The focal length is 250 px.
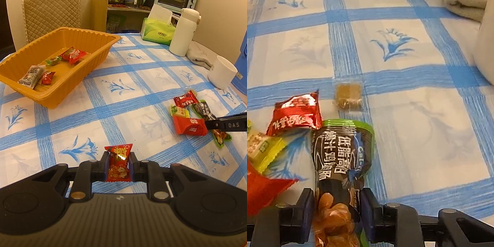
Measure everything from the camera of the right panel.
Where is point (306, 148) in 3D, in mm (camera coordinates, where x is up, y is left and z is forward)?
(-19, 48, 191)

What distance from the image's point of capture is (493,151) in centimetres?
19.6

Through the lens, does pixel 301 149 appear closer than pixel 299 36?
Yes

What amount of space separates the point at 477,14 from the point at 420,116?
18.7 cm

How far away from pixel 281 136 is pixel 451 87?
157mm

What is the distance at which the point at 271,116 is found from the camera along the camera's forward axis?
0.206m

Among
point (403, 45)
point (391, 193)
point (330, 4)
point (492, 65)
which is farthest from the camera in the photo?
point (330, 4)

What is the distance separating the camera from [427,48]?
0.263 m

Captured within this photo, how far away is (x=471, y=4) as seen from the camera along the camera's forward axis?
289mm

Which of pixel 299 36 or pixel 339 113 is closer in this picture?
pixel 339 113

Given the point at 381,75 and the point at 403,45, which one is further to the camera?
the point at 403,45

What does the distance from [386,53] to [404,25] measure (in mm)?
58

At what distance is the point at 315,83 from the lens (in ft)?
0.750

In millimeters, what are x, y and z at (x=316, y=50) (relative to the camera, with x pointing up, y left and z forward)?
(76, 54, 254)

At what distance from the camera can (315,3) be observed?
12.29 inches

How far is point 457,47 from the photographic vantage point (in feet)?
0.874

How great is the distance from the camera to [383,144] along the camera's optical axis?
195 mm

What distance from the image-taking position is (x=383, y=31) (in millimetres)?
276

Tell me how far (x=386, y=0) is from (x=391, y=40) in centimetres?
9.2

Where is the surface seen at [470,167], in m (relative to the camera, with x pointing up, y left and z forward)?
(-0.033, -0.079, 0.188)

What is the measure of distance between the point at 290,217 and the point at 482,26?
0.226 meters

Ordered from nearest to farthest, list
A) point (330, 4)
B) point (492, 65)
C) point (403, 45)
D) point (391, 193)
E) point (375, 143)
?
point (391, 193) < point (375, 143) < point (492, 65) < point (403, 45) < point (330, 4)

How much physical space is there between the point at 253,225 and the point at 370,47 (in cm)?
21.8
